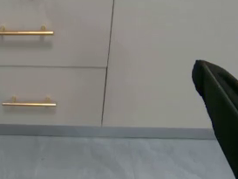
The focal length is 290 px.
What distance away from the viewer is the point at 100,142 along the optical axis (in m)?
0.982

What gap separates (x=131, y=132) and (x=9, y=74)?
0.466m

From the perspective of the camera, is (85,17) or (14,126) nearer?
(85,17)

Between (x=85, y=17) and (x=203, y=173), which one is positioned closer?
(x=85, y=17)

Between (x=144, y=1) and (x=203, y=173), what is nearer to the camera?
(x=144, y=1)

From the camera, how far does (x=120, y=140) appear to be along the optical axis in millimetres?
1001

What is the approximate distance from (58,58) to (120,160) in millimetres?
408

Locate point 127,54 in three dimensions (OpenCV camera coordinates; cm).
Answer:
(2.0, -9.3, 77.3)

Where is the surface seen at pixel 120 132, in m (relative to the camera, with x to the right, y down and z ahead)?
(-0.002, 0.149, 1.004)

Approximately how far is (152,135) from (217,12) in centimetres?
46.9

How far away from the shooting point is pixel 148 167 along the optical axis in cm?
95.0

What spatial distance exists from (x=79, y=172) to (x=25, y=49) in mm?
425

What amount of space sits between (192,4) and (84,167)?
1.877ft

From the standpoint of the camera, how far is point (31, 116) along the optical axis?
2.896 feet

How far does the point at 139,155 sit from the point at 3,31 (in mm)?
593

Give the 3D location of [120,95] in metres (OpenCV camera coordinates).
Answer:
(0.001, 0.018, 0.867)

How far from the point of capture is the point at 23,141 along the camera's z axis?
944 millimetres

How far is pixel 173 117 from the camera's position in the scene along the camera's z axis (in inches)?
37.87

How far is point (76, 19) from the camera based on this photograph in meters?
0.680

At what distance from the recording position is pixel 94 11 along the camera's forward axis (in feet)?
2.211

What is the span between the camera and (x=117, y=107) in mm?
902
